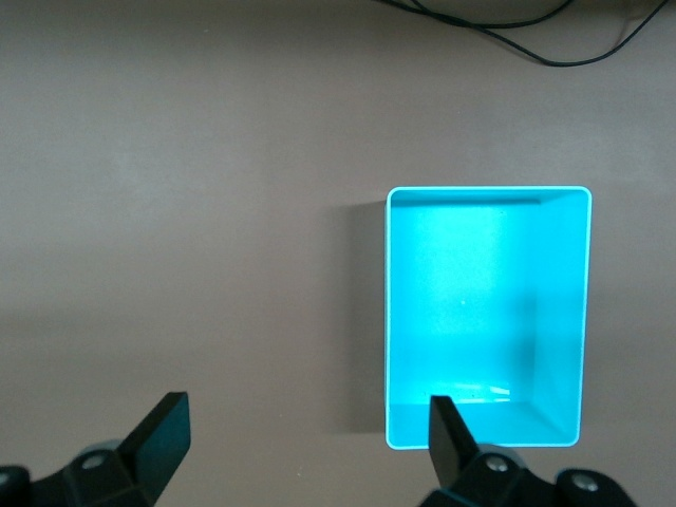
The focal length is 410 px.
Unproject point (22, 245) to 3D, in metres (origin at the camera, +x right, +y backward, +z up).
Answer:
(-0.454, -0.577, 0.014)

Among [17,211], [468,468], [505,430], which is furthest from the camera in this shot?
[17,211]

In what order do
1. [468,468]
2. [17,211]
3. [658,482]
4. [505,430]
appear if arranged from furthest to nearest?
[658,482], [17,211], [505,430], [468,468]

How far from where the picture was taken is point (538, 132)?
571mm

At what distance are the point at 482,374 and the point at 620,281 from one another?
242 millimetres

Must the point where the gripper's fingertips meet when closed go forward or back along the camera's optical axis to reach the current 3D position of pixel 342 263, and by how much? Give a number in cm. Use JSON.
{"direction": "forward", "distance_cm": 42.0}

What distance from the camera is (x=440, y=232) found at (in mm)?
580

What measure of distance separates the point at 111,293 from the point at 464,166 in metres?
0.535

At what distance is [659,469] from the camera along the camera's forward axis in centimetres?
61.4

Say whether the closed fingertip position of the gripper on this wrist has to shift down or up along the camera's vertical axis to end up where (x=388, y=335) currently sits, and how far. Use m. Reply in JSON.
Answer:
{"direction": "down", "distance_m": 0.046}

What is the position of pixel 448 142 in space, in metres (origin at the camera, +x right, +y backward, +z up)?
(0.151, -0.571, 0.158)

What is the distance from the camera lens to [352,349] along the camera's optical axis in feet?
1.951

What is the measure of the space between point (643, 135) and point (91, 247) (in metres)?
0.800

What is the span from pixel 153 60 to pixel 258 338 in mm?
414

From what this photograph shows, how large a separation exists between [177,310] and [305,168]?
27.4 centimetres

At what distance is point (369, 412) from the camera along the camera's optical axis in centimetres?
60.3

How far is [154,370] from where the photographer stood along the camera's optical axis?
595mm

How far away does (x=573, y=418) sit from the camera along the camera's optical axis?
513 mm

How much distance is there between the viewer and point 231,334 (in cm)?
59.1

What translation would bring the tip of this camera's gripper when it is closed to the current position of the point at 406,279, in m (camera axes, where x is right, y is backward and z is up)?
(0.104, -0.421, 0.025)

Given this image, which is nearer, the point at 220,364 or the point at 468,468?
the point at 468,468

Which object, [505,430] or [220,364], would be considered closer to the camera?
[505,430]

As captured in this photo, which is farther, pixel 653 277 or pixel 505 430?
pixel 653 277

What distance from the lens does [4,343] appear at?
23.19 inches

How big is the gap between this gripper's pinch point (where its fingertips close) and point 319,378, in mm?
451

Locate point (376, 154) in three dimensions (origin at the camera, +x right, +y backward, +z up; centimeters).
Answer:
(5.0, -57.1, 14.0)

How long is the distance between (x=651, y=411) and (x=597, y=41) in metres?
0.543
